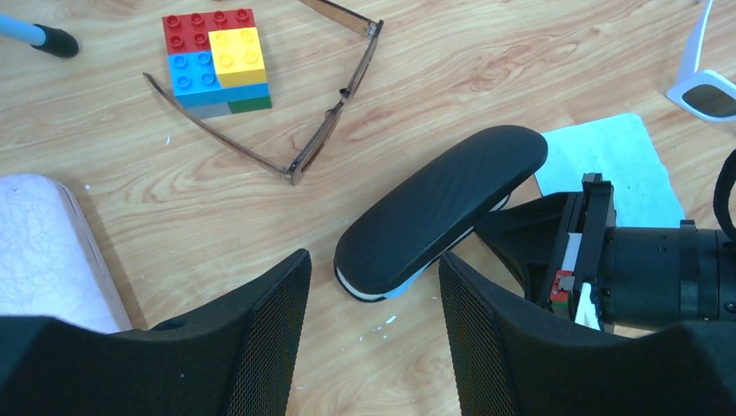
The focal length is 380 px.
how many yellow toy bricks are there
There is one yellow toy brick.

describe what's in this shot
Two black gripper fingers reach over a wooden surface with a long black case, eyewear, toy bricks and a light blue cloth, with another black robotic device on the right.

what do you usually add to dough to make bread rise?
Yeast

Can you tell me which is farther away, the worktop near x=521, y=52 or the sunglasses near x=317, y=140? Use a full sentence.
Between the worktop near x=521, y=52 and the sunglasses near x=317, y=140, the object deeper in the scene is the worktop.

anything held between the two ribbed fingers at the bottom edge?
No, nothing between them

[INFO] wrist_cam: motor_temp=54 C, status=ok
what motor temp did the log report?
54 C

